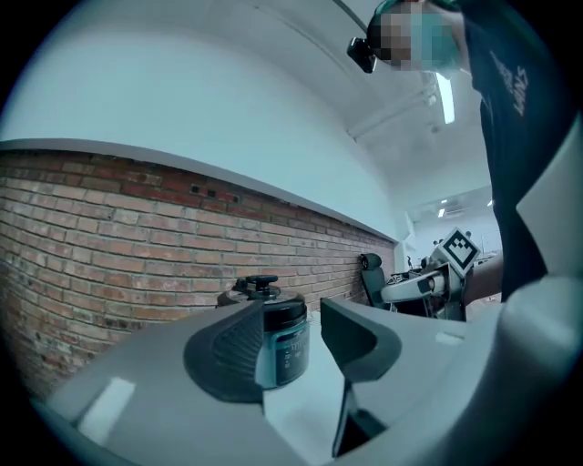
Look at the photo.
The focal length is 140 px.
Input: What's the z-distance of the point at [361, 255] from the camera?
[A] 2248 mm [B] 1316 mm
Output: B
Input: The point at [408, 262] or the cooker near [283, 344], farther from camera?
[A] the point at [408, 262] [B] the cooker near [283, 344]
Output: A
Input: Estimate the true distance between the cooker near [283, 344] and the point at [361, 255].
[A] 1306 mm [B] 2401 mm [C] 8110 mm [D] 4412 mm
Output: A
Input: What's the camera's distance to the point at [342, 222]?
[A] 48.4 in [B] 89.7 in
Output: A
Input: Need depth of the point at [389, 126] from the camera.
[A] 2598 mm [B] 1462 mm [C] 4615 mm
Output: B
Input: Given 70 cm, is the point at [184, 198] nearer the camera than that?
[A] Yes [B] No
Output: A
